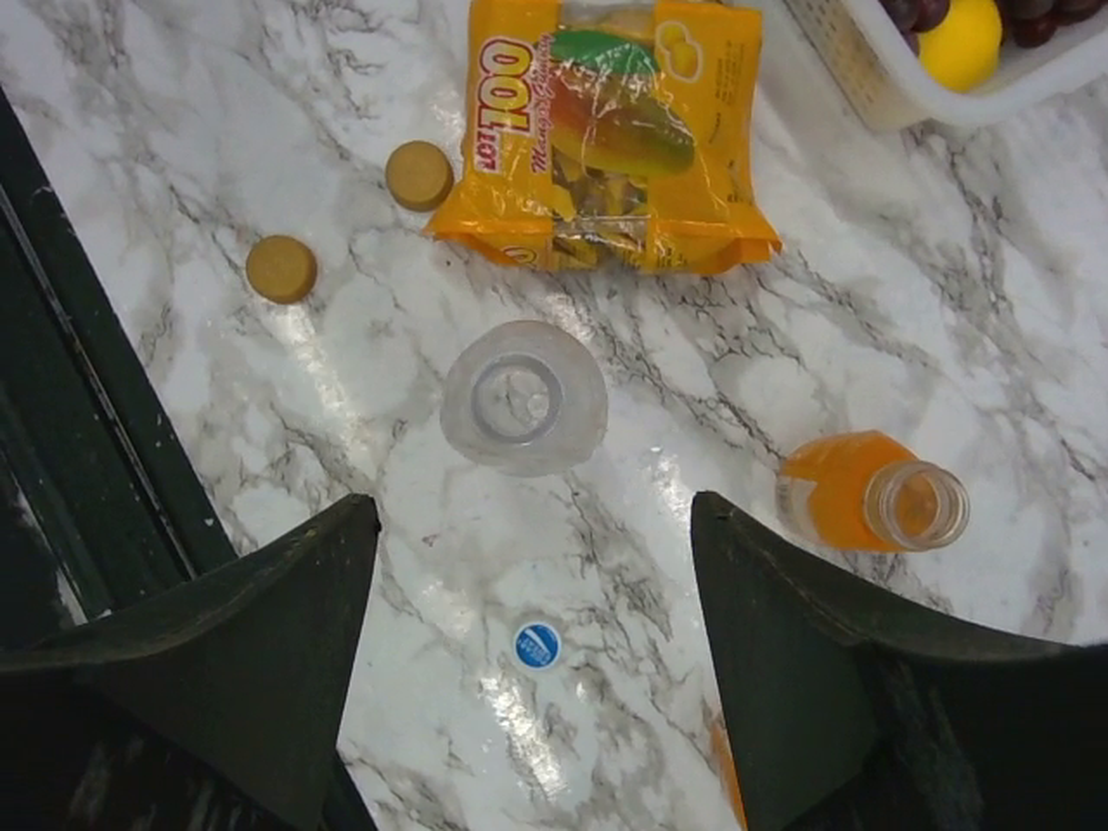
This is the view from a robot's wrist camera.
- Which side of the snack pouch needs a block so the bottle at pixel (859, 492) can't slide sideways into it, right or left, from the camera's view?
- right
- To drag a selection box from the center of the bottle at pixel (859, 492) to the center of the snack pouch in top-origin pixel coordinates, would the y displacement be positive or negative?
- negative
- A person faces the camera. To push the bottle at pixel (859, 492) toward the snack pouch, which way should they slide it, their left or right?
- right
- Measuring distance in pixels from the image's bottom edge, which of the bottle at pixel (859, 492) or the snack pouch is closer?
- the bottle
